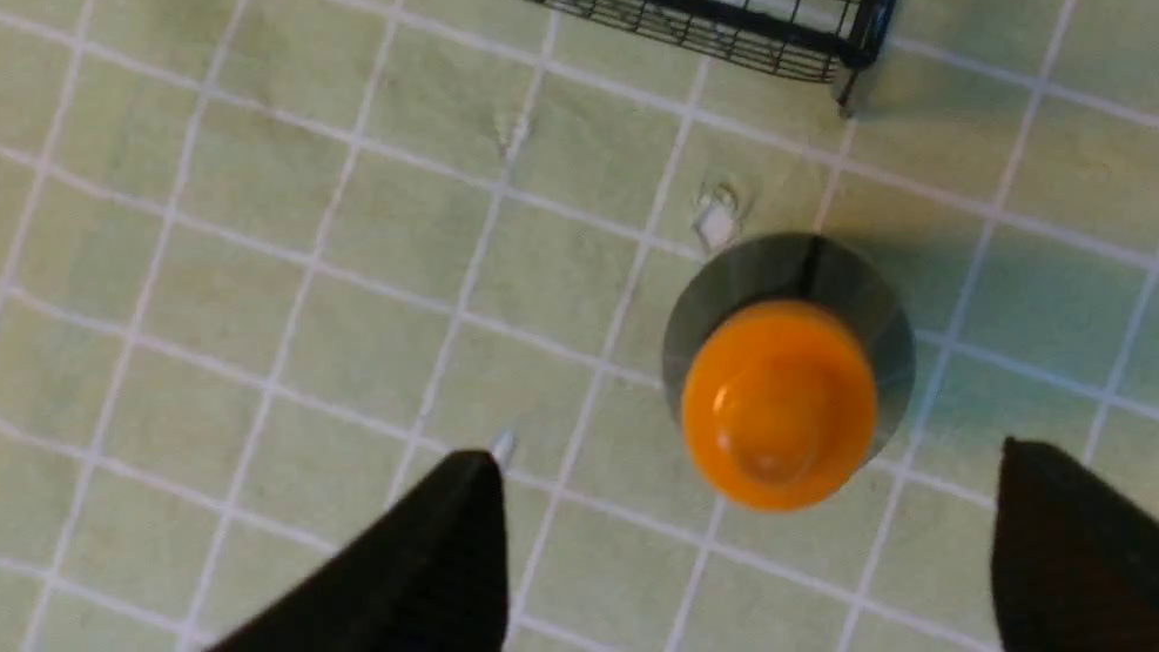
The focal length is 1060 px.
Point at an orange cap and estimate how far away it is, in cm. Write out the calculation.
Location: (779, 403)
Opposite edges: (709, 336), (850, 478)
Size in the image = √((850 - 709)² + (478 - 336)²) = 200 px
True size ≈ 3.7 cm
Distance = focal length · true size / size in the image = 1060 · 3.7 / 200 = 19.6 cm
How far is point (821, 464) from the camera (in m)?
0.192
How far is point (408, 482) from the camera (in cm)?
33.0
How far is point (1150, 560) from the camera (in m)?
0.088
